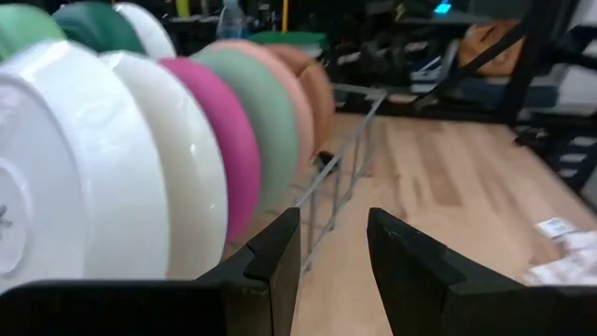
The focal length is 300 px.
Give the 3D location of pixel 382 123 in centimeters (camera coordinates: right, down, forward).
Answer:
(20.1, -11.6, 74.1)

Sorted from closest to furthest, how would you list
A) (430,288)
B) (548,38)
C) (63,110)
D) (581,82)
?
(430,288)
(63,110)
(548,38)
(581,82)

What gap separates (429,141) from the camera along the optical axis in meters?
0.664

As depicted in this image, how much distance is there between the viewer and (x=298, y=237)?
88 mm

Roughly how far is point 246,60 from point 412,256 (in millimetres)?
289

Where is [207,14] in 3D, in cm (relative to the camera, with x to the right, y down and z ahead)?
(-69.4, -116.2, 222.6)

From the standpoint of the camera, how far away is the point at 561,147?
2.444 feet

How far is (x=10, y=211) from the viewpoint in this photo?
17.7 cm

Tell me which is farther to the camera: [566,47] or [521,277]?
[566,47]

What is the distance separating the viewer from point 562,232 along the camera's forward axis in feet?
1.351

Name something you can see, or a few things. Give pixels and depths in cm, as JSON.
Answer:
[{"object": "white dishes", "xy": [111, 177], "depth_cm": 15.1}]

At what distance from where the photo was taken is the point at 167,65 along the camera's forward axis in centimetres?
26.0

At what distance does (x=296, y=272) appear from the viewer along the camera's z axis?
8.9 centimetres

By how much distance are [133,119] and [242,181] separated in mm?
107

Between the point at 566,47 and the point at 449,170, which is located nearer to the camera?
the point at 449,170

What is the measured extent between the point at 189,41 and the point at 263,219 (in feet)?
7.264

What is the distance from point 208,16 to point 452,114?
204.5cm

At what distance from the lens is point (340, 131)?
0.694 m
